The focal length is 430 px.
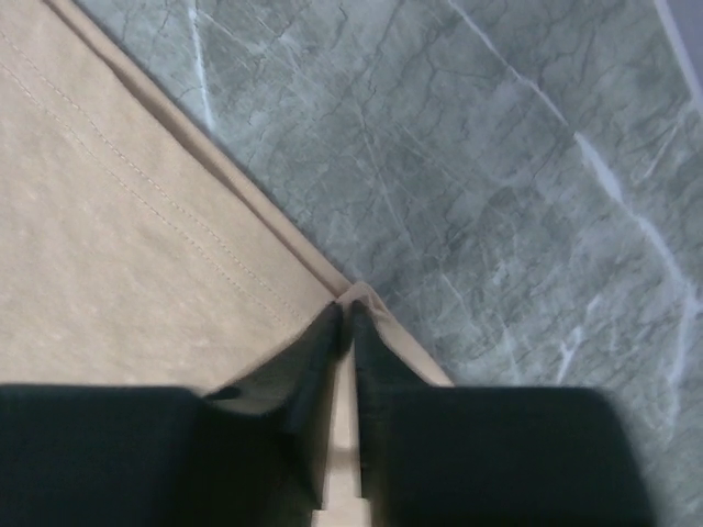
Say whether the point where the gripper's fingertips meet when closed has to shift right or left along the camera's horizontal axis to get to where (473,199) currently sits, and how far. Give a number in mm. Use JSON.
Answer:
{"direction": "right", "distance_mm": 45}

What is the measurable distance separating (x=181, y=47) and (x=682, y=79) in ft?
0.53

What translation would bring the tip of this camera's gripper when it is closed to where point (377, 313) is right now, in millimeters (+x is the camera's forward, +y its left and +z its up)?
(12, -12, -1)

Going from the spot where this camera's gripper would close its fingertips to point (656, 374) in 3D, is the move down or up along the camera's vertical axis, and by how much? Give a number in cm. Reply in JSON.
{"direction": "down", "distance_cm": 3.3}

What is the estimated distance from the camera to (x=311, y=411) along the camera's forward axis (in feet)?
0.23

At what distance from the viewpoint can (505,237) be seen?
0.516ft

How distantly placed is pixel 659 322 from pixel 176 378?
19.7 cm

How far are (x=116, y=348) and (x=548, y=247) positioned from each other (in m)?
0.16

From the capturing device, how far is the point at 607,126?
0.485ft

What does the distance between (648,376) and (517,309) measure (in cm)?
7.8

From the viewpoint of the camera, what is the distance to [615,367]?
0.19 meters

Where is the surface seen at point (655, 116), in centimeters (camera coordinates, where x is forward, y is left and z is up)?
(14.9, -10.3, 5.0)

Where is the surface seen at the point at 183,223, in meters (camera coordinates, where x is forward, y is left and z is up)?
(0.140, 0.057, 0.012)

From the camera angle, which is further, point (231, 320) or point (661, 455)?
point (661, 455)

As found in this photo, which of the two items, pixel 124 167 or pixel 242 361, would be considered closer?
pixel 124 167

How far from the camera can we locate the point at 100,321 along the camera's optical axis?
14.8 centimetres

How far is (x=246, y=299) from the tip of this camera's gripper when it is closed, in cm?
3.5

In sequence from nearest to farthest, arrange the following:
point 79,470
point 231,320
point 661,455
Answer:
point 79,470 → point 231,320 → point 661,455

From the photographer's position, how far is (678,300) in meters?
0.18

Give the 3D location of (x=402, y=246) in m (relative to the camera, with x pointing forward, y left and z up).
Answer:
(0.153, -0.015, 0.005)

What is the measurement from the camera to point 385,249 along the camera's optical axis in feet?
0.50

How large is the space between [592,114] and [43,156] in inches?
6.91

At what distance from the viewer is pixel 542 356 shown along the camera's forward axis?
0.18 metres

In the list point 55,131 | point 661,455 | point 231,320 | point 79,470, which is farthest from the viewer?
point 661,455

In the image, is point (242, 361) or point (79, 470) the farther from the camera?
point (242, 361)

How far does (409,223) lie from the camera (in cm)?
15.0

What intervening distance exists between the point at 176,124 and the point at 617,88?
0.14 metres
